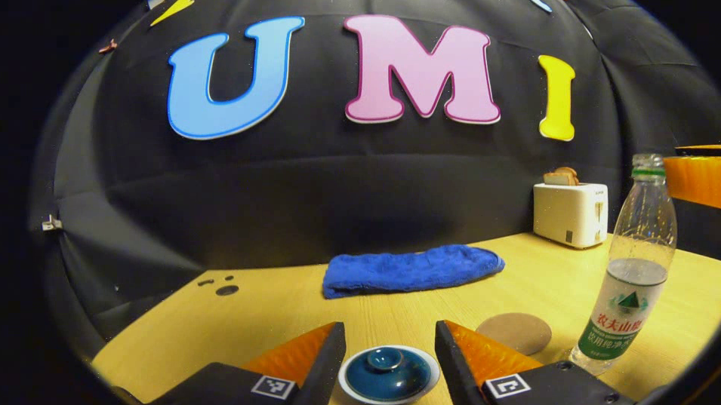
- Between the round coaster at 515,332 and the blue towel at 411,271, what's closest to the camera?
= round coaster
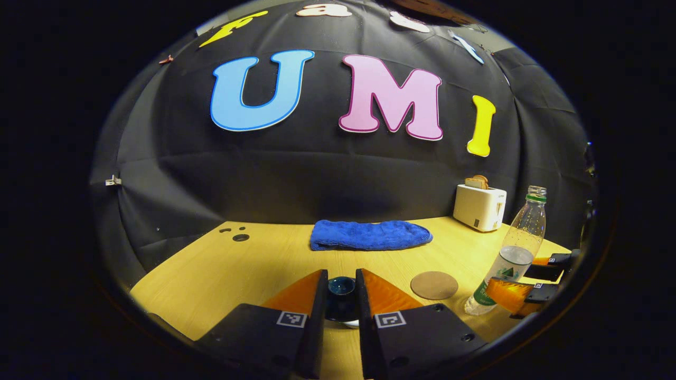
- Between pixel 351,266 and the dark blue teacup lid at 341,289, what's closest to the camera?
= dark blue teacup lid at 341,289
